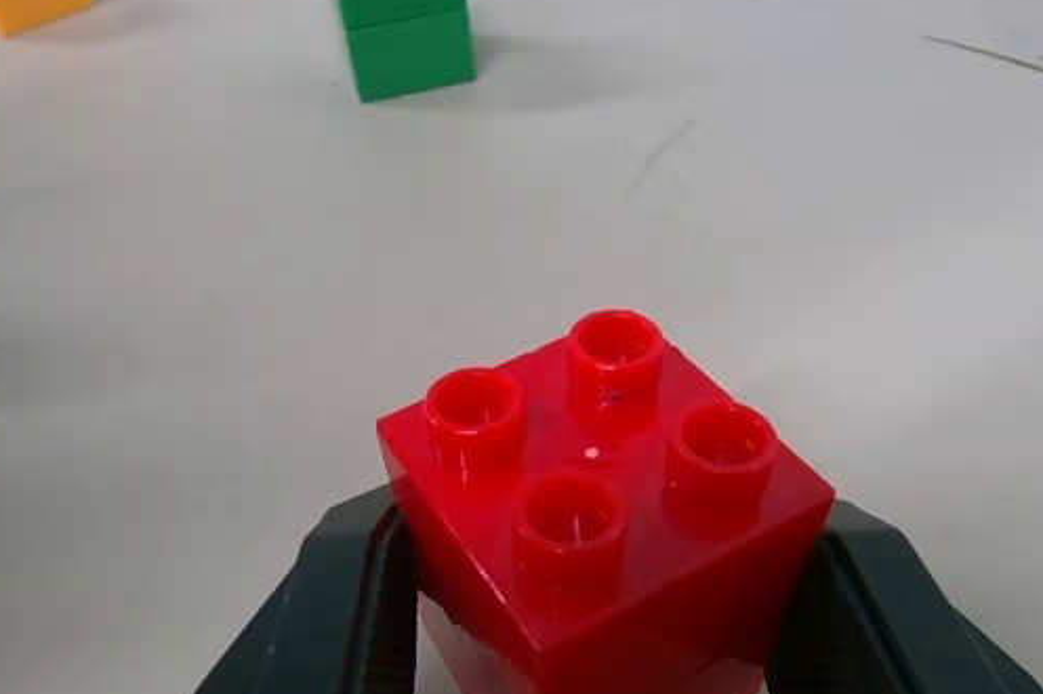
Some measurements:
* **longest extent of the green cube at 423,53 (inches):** 1
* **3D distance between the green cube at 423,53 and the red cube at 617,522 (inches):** 7
